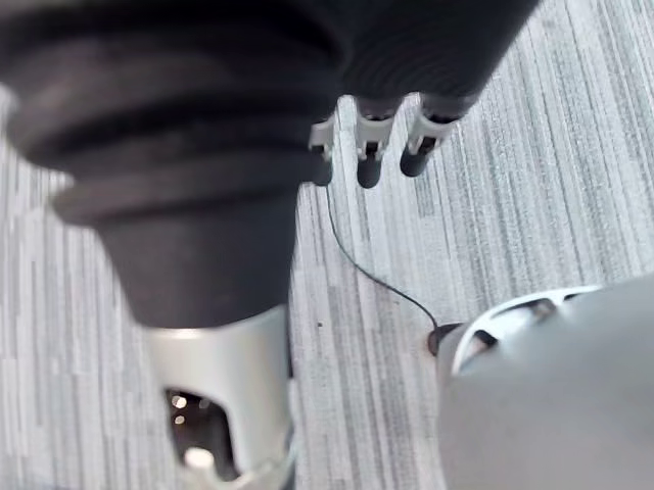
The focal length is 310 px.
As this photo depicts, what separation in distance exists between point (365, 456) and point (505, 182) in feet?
1.893

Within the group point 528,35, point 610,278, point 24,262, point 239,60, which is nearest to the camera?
point 239,60

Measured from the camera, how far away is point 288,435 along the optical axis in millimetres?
70

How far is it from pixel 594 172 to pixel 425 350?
1.360ft

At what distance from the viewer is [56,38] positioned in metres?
0.034

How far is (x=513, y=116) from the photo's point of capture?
55.9 centimetres

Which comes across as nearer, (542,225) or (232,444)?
(232,444)

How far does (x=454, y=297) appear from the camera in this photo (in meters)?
0.561

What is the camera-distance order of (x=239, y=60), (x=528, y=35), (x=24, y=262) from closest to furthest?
(x=239, y=60)
(x=528, y=35)
(x=24, y=262)

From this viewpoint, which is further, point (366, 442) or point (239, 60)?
point (366, 442)

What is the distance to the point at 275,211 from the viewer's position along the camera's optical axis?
0.169 feet

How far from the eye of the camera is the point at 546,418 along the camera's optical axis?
0.129 m

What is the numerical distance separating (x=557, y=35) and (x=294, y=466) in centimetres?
79.3

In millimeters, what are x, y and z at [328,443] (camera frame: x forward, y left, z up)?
(616, -19, -377)

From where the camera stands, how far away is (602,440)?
0.105 metres

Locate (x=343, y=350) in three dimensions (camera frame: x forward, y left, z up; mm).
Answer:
(626, -51, -192)

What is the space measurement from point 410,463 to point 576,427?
543mm

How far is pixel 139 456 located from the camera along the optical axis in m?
0.800

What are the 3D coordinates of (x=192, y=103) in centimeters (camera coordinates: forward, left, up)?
(3.9, 1.6, 2.0)

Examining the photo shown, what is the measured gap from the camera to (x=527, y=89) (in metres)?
0.556

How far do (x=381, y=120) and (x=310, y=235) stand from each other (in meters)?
0.555

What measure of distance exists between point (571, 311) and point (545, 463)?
0.325ft

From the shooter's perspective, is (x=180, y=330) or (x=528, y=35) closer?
(x=180, y=330)
